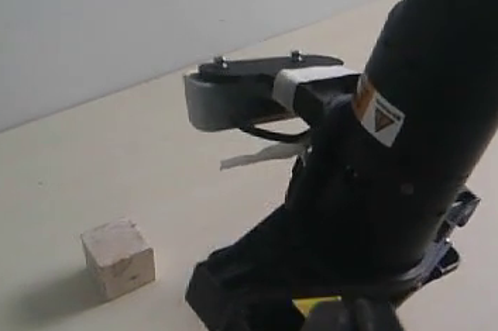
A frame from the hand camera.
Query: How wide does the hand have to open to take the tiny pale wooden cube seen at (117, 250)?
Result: The breadth of the tiny pale wooden cube seen at (117, 250) is about 0.047 m.
